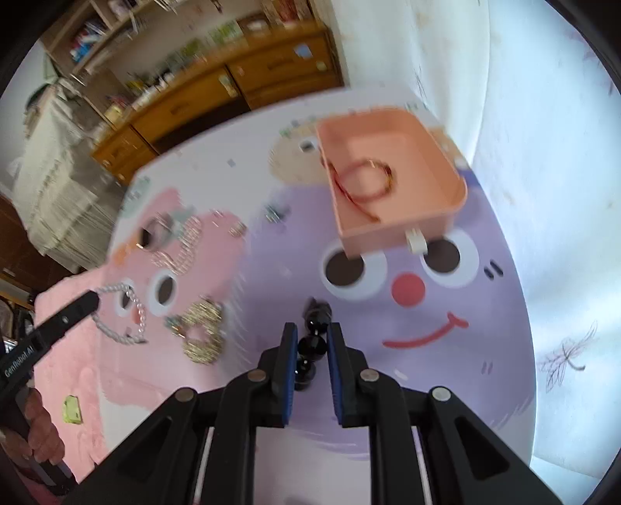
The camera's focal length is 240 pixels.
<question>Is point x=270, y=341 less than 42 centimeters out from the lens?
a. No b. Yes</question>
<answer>b</answer>
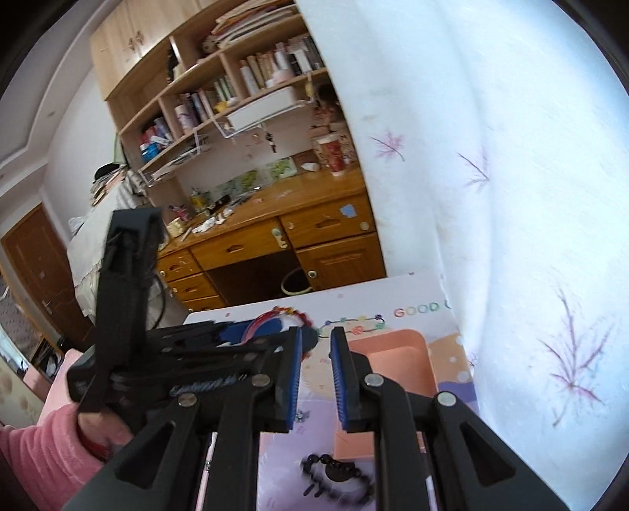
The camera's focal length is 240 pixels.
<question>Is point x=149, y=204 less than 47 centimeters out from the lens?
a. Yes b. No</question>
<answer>b</answer>
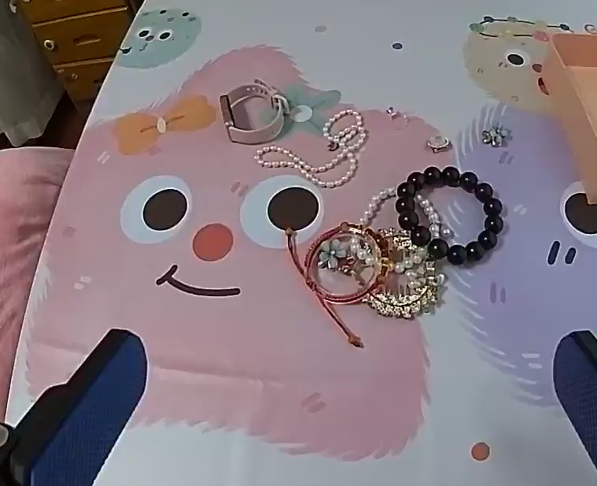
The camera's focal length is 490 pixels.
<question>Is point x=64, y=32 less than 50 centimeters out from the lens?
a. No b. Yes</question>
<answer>a</answer>
